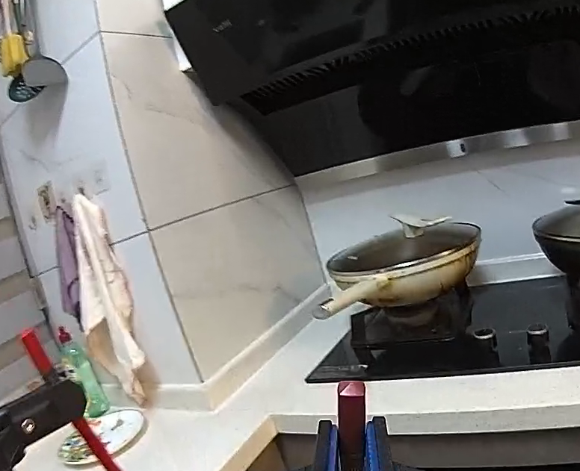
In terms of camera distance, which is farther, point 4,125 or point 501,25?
point 4,125

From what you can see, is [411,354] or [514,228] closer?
[411,354]

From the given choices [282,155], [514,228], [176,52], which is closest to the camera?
[176,52]

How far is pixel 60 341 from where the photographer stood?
971 millimetres

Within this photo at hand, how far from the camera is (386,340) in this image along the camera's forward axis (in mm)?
883

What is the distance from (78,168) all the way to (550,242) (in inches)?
35.27

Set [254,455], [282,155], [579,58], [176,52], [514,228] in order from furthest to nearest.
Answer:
[282,155]
[514,228]
[176,52]
[579,58]
[254,455]

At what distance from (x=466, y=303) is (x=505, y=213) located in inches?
10.71

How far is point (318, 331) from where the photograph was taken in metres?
1.093

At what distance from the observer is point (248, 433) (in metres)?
0.708

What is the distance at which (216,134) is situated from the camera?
102.1cm

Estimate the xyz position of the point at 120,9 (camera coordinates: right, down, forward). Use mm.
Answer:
(-349, -467, 815)

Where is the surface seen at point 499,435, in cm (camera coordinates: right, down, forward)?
(30.2, 28.4, 57.5)

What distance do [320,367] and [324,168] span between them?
530 mm

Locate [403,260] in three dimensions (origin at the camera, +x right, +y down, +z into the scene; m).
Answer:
(0.202, 0.043, 0.812)

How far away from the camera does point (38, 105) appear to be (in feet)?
2.941

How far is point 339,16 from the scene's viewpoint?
2.580ft

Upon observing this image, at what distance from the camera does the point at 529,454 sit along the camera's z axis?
1.830ft

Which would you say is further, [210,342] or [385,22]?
[210,342]

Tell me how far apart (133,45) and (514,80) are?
2.526 ft

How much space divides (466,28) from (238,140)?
572mm

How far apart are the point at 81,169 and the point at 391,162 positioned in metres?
0.705

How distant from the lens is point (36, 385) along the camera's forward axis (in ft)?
3.196
